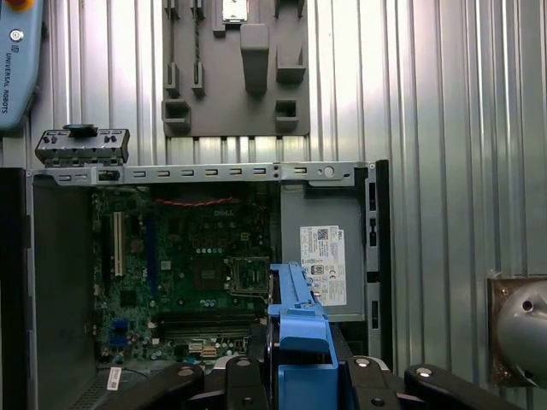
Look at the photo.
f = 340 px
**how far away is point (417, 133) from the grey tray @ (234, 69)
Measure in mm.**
~282mm

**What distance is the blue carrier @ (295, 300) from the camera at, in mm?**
~166mm

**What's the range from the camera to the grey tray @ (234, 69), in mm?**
~477mm

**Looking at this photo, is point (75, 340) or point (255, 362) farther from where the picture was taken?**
Point (75, 340)

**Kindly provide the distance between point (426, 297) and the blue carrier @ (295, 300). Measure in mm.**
~400mm

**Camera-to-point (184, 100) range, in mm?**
~443mm

